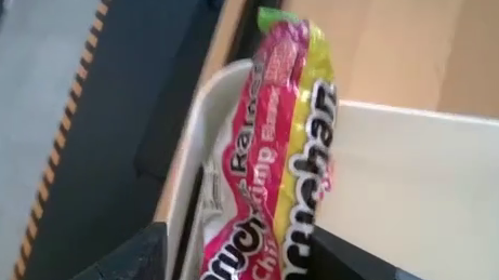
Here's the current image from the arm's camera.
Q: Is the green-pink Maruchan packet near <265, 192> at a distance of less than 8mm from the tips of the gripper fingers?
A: Nope
